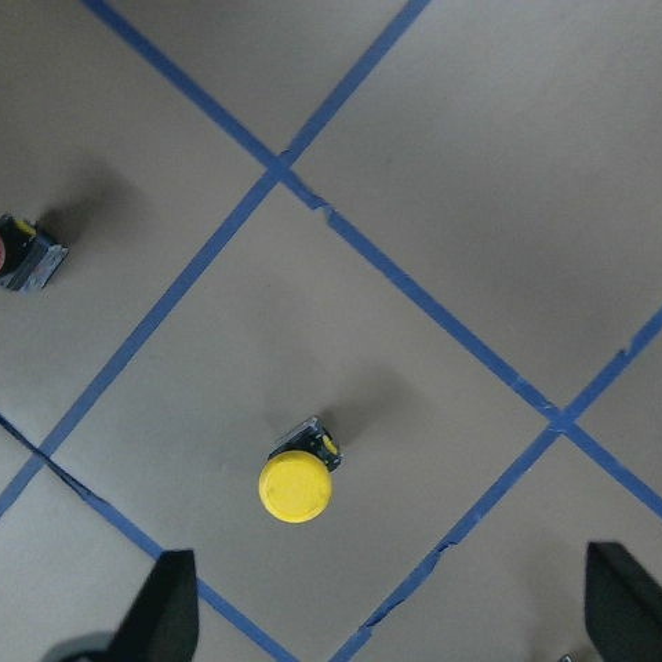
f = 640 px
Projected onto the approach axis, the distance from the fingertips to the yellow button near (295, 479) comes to 6.9 inches.
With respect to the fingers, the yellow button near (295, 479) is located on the left.
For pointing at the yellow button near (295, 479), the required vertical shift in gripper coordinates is down.
